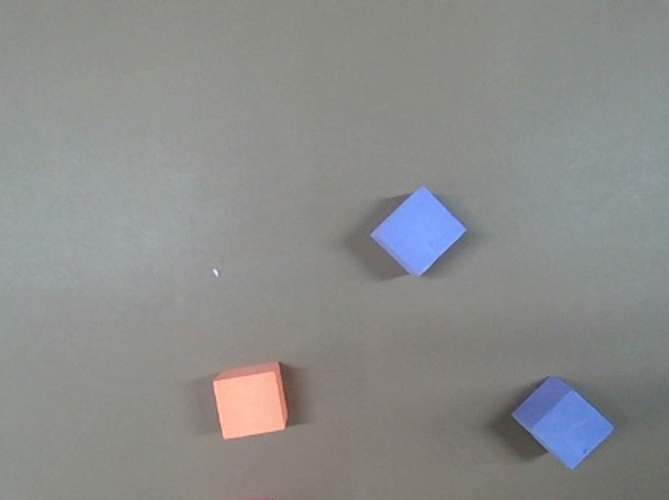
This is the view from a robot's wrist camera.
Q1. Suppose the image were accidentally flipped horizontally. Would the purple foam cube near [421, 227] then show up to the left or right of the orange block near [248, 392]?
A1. left

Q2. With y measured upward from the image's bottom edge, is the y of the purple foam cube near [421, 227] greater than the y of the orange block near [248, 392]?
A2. yes

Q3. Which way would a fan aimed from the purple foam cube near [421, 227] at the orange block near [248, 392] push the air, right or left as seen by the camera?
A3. left

